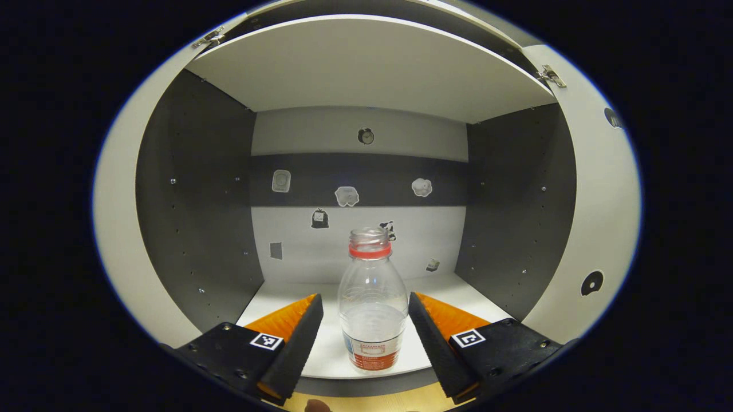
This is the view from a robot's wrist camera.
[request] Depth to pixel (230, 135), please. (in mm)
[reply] 223
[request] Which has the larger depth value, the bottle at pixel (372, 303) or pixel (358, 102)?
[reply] pixel (358, 102)
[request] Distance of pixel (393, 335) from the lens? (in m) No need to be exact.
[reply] 0.12
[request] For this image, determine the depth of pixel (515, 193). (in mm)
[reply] 246
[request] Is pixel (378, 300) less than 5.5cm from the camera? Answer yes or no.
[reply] no
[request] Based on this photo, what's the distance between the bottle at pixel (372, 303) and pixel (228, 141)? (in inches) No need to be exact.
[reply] 13
